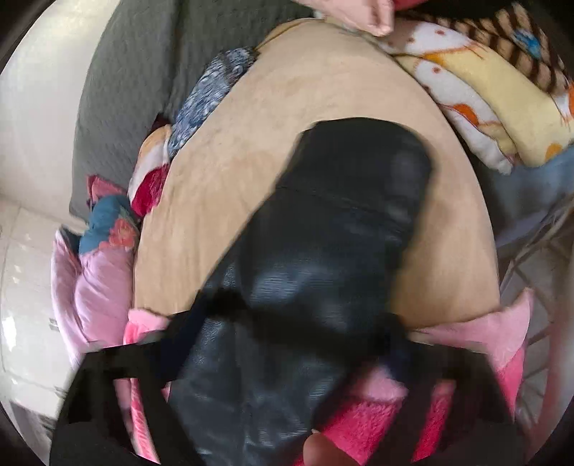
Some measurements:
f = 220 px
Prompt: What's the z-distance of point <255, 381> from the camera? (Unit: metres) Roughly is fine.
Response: Around 0.09 m.

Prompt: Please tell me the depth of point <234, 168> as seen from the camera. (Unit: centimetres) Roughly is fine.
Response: It's 26 cm away.

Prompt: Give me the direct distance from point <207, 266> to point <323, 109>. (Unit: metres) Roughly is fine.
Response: Looks like 0.21 m.

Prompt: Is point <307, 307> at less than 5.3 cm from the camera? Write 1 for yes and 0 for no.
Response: 0

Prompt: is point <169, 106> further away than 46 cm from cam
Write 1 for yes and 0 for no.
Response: 1

